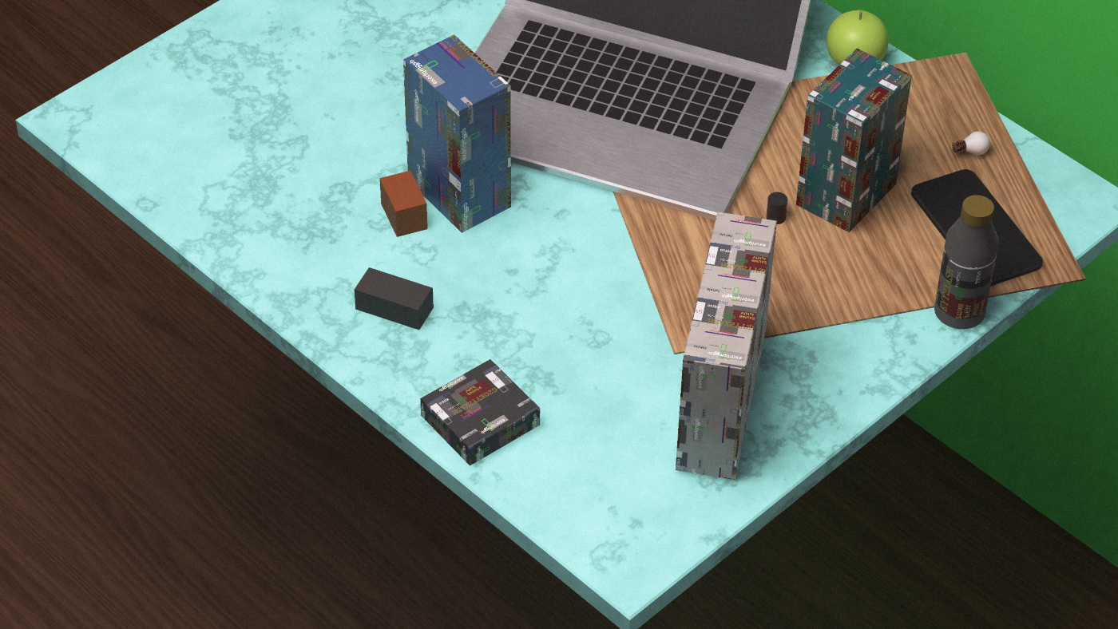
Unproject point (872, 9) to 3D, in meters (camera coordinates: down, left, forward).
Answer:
(-0.376, -0.387, 3.335)

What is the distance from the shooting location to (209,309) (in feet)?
12.68

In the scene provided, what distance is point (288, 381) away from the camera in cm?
377.3

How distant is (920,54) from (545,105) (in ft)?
2.13

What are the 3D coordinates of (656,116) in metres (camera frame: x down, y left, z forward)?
(-0.209, -0.103, 2.854)

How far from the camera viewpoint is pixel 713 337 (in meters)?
2.44

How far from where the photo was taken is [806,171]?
8.996ft

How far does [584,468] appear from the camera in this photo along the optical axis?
2545 mm

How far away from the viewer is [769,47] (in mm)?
2892

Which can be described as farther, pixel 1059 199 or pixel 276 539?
pixel 276 539

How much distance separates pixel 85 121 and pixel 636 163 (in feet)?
1.93

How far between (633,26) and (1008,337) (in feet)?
2.67

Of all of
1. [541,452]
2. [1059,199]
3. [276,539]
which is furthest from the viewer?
[276,539]

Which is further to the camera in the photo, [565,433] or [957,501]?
[957,501]

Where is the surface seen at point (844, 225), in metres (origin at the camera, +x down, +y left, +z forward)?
(-0.091, -0.291, 2.755)

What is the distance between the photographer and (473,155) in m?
2.69

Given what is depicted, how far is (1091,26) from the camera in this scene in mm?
3067

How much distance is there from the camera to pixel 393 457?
368.1cm

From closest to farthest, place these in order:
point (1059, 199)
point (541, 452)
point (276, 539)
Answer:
point (541, 452) → point (1059, 199) → point (276, 539)

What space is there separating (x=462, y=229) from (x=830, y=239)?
0.38 metres

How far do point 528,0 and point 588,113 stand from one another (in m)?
0.18

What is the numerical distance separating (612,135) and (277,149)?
1.154 feet

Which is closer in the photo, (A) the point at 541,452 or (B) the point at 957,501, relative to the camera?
(A) the point at 541,452
